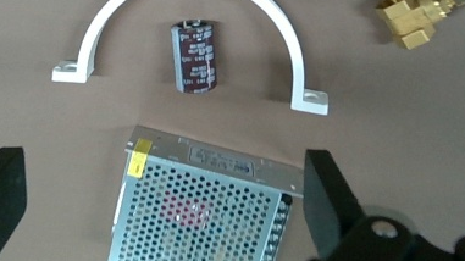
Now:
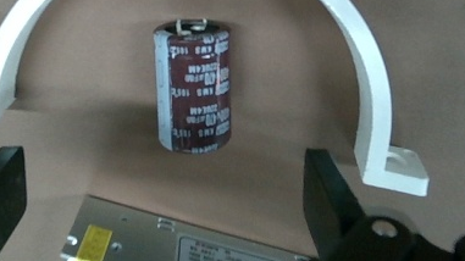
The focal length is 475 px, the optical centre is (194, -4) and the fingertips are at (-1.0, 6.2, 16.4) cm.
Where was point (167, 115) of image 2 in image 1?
[179, 72]
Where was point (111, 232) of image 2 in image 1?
[152, 142]
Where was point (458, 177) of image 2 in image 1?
[345, 103]
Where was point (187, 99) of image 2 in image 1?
[190, 63]
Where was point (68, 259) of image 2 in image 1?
[129, 152]
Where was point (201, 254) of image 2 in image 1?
[204, 154]
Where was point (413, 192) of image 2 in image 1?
[319, 112]
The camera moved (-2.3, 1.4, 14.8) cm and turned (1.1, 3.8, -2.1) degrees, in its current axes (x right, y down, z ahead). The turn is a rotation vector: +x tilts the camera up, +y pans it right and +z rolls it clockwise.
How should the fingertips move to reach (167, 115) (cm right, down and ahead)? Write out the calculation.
Match in image 1: (179, 72)
Lens distortion: small
With the camera's turn undone = (179, 72) rotated by (-1.1, -3.8, 2.1) degrees = (144, 81)
Shift in y = 81 - 115 = -34 px
Pixels from centre = 81 - (-4) = 85 px
Depth = (focal length * move down - pixels from centre * move ahead) / shift = (475 * 1.4 - 85 * 14.8) / (-34) = (665 - 1258) / (-34) = -593 / (-34) = 17.4 cm
Right of the camera = (x - centre x) * depth / focal length = (167 - 194) * 17.4 / 475 = -1.0 cm
Down from the camera = (y - centre y) * depth / focal length = (115 - (-4)) * 17.4 / 475 = 4.4 cm
Offset = (right, down, depth) - fingertips = (-1.0, 4.4, 17.4) - (-1.0, 6.2, 16.4) = (0.0, -1.8, 1.0) cm
Between the fingers? maybe
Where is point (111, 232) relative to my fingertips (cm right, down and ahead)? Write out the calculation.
Match in image 1: (152, 142)
Lens distortion: small
With the camera's turn undone = (152, 142) rotated by (-1.1, -3.8, 2.1) degrees = (114, 151)
Shift in y = 151 - 232 = -81 px
Pixels from centre = 151 - (-4) = 155 px
Depth = (focal length * move down - pixels from centre * move ahead) / shift = (475 * 1.4 - 155 * 14.8) / (-81) = (665 - 2294) / (-81) = -1629 / (-81) = 20.1 cm
Right of the camera = (x - centre x) * depth / focal length = (111 - 194) * 20.1 / 475 = -3.5 cm
Down from the camera = (y - centre y) * depth / focal length = (232 - (-4)) * 20.1 / 475 = 10.0 cm
Offset = (right, down, depth) - fingertips = (-3.5, 10.0, 20.1) - (-1.0, 6.2, 16.4) = (-2.5, 3.8, 3.7) cm
Between the fingers? no
